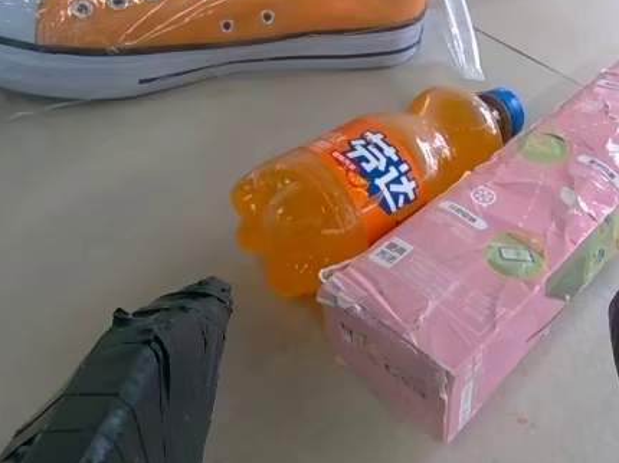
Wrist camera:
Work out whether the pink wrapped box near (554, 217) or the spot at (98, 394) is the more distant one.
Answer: The pink wrapped box near (554, 217)
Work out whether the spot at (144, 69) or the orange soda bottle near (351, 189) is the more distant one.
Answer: The spot at (144, 69)
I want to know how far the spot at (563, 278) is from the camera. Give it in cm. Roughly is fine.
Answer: 19 centimeters
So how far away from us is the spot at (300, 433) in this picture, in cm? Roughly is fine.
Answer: 19 centimeters
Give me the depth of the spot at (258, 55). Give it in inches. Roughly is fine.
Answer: 13 inches
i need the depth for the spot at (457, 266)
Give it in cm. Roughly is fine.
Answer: 18 centimeters
